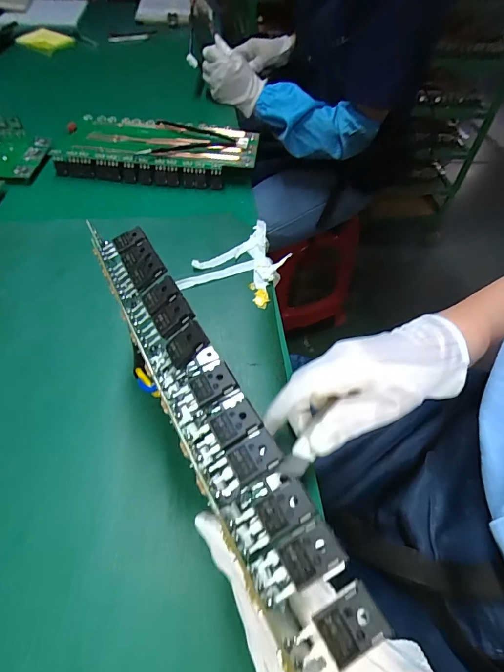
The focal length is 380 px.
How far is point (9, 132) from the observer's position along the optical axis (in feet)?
1.877

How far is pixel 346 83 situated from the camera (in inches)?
31.04

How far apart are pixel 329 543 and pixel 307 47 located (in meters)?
0.902

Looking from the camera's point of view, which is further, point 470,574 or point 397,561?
point 397,561

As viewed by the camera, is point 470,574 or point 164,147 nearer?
point 470,574

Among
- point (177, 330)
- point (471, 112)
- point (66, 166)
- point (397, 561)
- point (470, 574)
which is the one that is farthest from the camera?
point (471, 112)

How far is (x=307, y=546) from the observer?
133 millimetres

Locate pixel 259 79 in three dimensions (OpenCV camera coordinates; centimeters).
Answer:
(1.5, -50.4, 73.9)

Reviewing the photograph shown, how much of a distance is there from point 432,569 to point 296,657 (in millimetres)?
251

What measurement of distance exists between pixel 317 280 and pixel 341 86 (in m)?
0.752

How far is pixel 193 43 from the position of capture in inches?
27.87

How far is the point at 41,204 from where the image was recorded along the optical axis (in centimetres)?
49.8

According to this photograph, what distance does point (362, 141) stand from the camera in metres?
0.737

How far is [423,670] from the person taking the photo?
0.156 meters

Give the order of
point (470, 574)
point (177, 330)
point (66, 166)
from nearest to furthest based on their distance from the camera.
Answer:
point (177, 330)
point (470, 574)
point (66, 166)

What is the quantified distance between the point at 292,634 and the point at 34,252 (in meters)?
0.458

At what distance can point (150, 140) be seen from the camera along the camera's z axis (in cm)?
55.1

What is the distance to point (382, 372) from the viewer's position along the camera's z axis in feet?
0.872

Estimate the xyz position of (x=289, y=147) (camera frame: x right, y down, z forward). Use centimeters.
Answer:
(7.5, -37.6, 74.9)

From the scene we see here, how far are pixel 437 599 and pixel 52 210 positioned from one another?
591 mm

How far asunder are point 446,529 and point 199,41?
0.859m

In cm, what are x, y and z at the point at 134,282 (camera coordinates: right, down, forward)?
(-6.9, -3.2, 22.1)
